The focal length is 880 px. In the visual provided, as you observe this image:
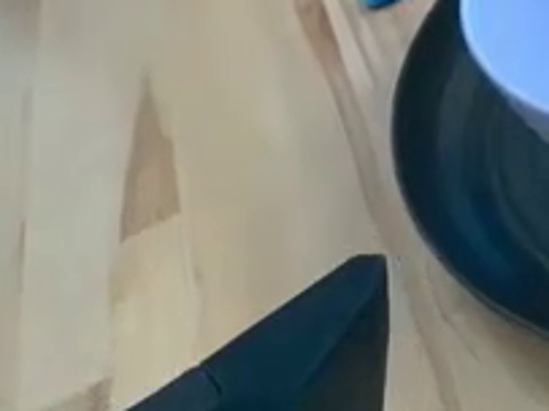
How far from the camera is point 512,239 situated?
32.2cm

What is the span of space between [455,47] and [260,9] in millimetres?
163

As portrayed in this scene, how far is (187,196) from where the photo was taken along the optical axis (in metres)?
0.439

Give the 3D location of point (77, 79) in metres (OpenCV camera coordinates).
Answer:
(-0.110, -0.074, 0.545)

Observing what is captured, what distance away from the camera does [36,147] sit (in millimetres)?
522

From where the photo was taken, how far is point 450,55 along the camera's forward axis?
373 millimetres

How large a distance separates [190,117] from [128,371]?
0.143m

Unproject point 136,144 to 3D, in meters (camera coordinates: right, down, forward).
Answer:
(-0.068, -0.032, 0.482)

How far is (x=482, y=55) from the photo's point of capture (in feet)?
0.913

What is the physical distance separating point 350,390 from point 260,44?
0.413m

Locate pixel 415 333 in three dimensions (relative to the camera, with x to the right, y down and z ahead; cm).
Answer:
(5.3, 4.8, 33.1)

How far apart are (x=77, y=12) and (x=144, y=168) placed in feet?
0.578

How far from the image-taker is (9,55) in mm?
598

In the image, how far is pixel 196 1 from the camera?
541 mm

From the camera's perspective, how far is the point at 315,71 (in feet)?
1.483

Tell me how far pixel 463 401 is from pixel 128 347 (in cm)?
15.5

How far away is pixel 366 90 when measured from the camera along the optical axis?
426 millimetres
